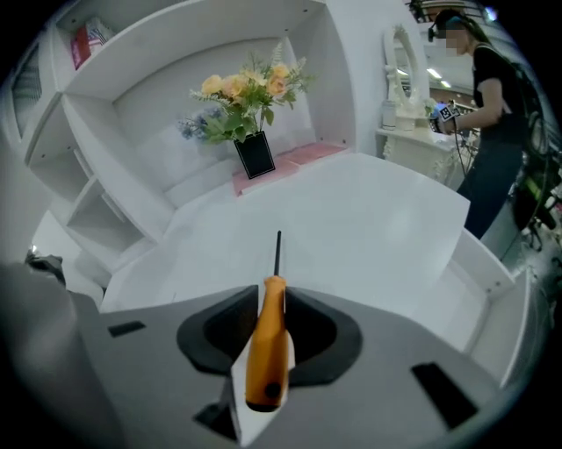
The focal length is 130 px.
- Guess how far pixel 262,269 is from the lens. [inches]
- 7.0 in
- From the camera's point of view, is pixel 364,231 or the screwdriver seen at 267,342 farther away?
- pixel 364,231
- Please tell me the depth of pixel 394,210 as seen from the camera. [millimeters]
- 179 mm
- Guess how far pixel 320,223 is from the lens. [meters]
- 0.210 m
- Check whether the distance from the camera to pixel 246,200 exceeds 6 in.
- yep
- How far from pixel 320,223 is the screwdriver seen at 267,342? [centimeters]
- 17.6 cm
